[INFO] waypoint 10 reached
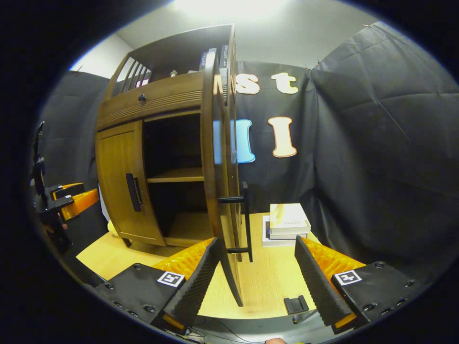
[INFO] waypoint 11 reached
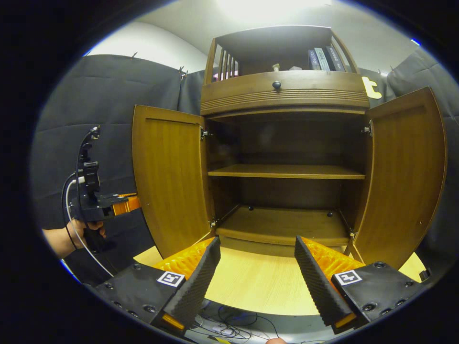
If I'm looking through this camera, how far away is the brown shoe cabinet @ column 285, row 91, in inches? 14.7 inches
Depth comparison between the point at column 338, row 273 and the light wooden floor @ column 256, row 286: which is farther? the light wooden floor @ column 256, row 286
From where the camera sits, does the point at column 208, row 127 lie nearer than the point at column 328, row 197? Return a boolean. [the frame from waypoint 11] true
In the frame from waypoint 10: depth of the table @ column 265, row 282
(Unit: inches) 15.5 inches
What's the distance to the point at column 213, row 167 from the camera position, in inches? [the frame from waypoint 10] 5.5 inches
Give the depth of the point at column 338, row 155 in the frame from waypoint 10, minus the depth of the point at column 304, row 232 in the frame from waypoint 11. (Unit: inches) 11.0 inches
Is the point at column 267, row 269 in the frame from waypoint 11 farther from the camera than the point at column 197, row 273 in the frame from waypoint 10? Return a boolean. true
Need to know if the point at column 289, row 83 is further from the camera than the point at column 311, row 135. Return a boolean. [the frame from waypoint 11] false
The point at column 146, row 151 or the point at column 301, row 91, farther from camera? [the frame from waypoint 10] the point at column 301, row 91
